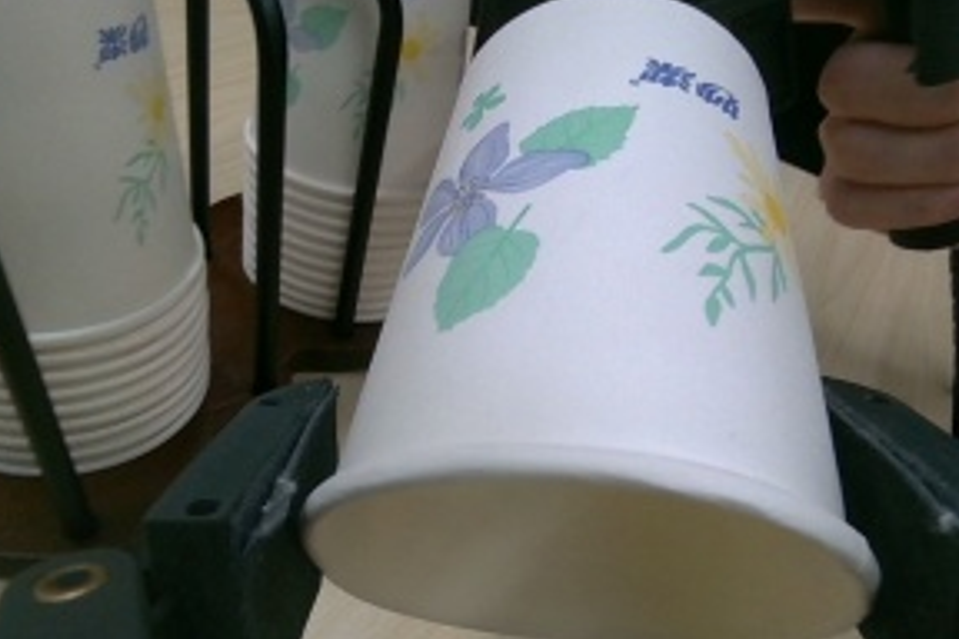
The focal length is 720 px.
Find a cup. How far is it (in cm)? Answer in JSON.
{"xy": [607, 331], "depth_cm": 5.9}
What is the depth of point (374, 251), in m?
0.23
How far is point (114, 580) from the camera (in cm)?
6.1
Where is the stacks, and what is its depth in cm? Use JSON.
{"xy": [24, 214], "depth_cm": 13.8}
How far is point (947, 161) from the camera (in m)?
0.20
